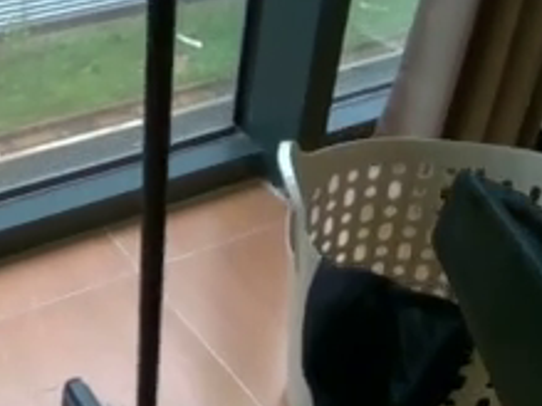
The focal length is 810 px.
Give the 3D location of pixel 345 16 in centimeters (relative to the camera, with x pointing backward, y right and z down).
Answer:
(-135.4, 10.8, -29.8)

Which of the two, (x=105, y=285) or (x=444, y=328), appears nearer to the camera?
(x=444, y=328)

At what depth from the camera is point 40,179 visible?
4.341ft

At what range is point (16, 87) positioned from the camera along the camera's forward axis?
3.993 ft

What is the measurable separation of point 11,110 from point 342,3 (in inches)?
21.60

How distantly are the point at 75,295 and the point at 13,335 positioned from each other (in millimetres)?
127

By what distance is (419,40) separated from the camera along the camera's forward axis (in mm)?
1404

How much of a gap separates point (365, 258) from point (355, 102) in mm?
562

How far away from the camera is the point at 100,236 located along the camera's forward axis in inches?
52.67

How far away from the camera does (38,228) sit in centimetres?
125.9

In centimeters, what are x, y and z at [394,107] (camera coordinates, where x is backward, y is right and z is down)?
(-148.4, 20.2, -16.5)

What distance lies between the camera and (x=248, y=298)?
127.6 cm

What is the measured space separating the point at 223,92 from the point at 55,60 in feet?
1.20

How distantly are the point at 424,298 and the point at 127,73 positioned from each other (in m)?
0.71

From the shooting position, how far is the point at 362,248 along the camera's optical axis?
1.17m

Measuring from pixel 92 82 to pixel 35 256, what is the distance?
0.30 meters

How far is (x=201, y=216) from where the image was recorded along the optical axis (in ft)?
4.69

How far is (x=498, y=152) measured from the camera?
1117mm

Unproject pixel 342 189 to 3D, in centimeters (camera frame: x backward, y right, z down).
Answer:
(-109.6, 8.6, -1.8)
